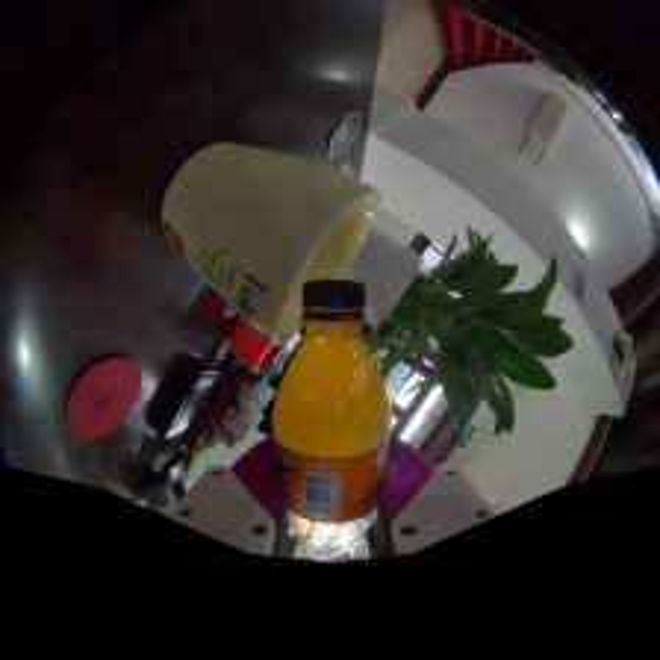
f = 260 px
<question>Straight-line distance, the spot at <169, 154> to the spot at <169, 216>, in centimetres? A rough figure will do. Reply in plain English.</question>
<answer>Measured in 3D, the distance from the spot at <169, 154> to the spot at <169, 216> is 3 cm.</answer>
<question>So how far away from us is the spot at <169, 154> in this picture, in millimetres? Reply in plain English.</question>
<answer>The camera is separated from the spot at <169, 154> by 81 mm.</answer>
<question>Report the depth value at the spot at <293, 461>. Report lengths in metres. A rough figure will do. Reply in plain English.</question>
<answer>The estimated depth of the spot at <293, 461> from the camera is 0.10 m.</answer>
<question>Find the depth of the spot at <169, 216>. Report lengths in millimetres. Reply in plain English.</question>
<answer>The camera is separated from the spot at <169, 216> by 102 mm.</answer>
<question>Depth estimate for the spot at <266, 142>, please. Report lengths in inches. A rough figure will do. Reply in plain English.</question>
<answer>The spot at <266, 142> appears at a camera distance of 5 in.</answer>
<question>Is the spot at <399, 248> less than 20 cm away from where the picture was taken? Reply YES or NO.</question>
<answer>NO.</answer>
